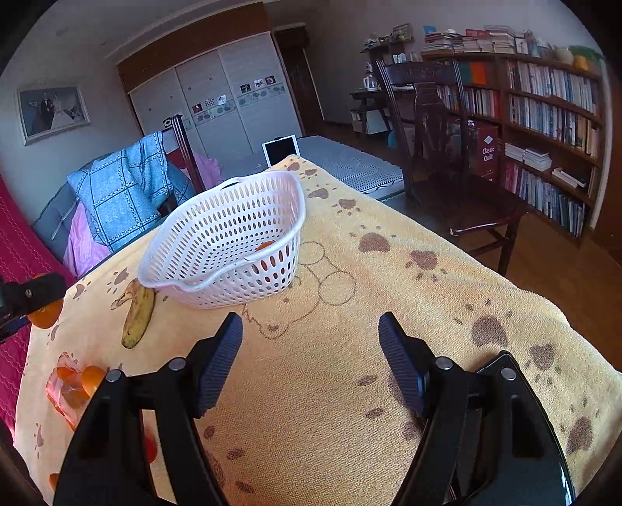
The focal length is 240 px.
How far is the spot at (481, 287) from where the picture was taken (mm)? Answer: approximately 157 mm
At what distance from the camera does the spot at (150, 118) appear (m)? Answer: approximately 2.620 m
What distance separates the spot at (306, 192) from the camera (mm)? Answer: approximately 347 mm
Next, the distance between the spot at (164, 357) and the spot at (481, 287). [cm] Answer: approximately 29.8 cm
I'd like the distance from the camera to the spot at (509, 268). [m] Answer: approximately 0.895 m
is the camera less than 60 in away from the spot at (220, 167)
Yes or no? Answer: no
